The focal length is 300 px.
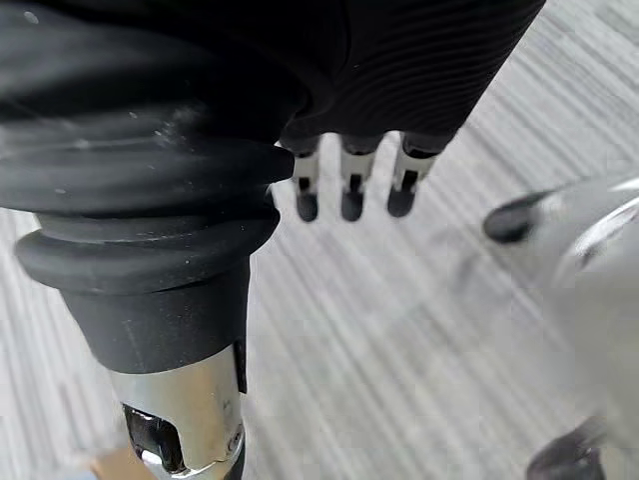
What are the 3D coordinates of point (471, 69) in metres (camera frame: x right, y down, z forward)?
(0.033, -0.038, 0.063)

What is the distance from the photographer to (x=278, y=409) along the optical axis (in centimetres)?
62.2

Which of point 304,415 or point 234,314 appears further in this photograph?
point 304,415

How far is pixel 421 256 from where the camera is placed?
54.8 cm

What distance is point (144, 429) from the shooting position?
0.077m

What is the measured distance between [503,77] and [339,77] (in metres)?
0.669

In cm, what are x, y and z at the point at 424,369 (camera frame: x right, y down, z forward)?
(19.9, 20.7, 53.5)

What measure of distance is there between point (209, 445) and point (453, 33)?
4.48 inches

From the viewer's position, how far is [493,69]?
0.216 ft

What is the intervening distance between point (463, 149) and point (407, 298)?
0.287m

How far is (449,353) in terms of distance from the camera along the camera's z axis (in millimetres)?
524

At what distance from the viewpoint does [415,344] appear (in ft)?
1.779

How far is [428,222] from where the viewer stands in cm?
54.8

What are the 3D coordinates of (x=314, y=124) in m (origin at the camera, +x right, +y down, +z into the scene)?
(0.000, -0.036, 0.086)

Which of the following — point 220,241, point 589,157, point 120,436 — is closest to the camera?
point 220,241

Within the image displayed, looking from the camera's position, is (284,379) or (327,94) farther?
(284,379)

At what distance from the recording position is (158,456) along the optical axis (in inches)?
3.12

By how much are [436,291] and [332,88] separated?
53.0 centimetres

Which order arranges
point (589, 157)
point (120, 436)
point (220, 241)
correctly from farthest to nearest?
point (120, 436), point (589, 157), point (220, 241)

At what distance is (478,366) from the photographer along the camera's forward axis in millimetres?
509

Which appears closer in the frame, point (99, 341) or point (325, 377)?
point (99, 341)

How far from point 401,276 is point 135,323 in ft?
1.750

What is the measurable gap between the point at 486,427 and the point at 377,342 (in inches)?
8.51
